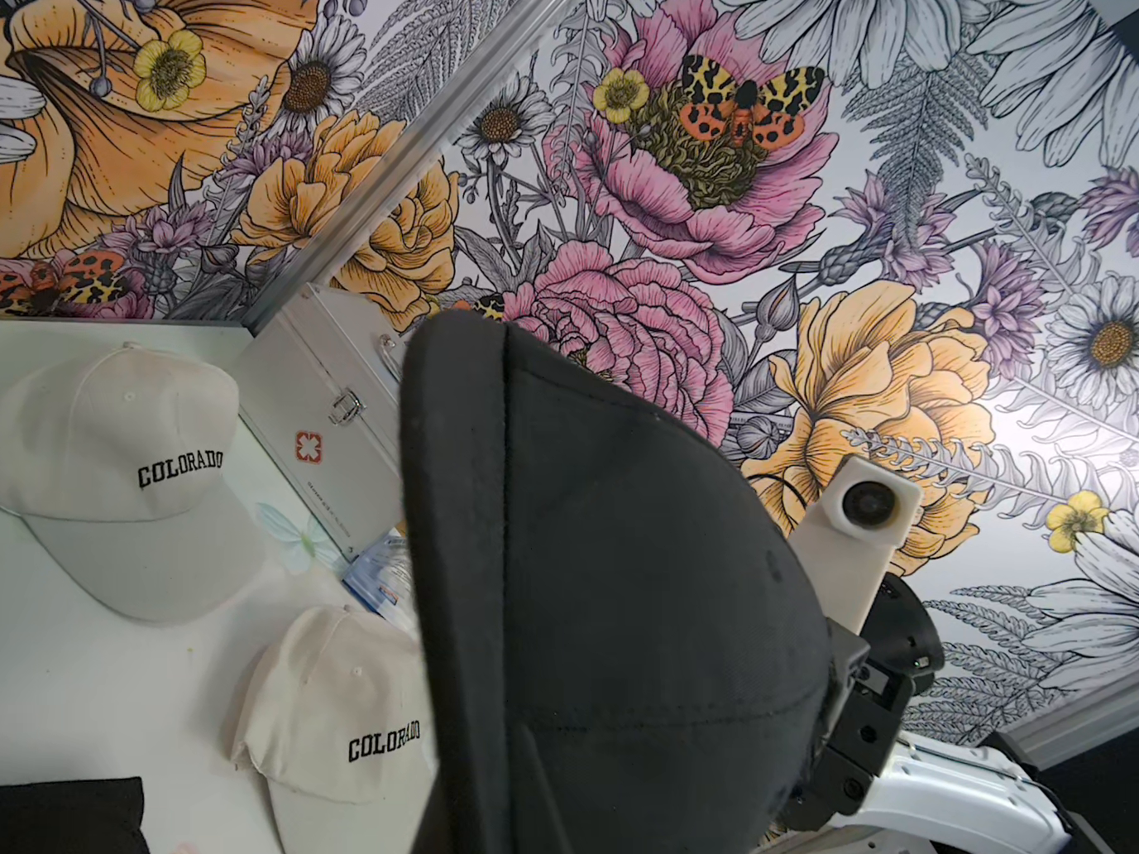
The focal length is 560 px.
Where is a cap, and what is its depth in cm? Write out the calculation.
Location: (100, 444)
Edges: (59, 563), (216, 367)
Size in pixels = sqrt((216 - 59)^2 + (563 - 367)^2) = 251 px
True size: about 19.2 cm
Depth = focal length * true size / size in pixels = 560 * 19.2 / 251 = 42.8 cm
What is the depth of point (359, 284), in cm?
79.8
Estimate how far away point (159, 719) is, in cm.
37.9
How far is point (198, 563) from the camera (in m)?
0.459
